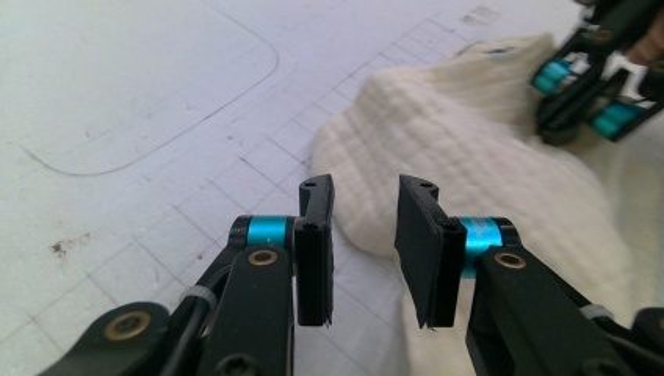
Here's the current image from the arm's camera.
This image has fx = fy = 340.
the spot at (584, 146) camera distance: 0.18 m
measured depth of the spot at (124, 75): 0.19 m
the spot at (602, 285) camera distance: 0.11 m
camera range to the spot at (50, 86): 0.17 m
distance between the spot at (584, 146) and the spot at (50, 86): 0.28 m
